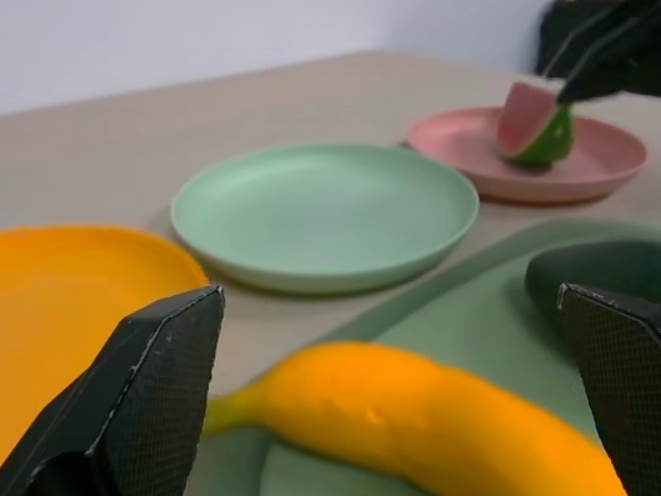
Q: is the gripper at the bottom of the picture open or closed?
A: it's open
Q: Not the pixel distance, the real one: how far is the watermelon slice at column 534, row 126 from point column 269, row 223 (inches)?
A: About 8 in apart.
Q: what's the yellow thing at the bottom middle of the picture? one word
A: banana
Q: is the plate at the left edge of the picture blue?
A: no, it's orange
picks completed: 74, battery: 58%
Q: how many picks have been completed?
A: 74 picks
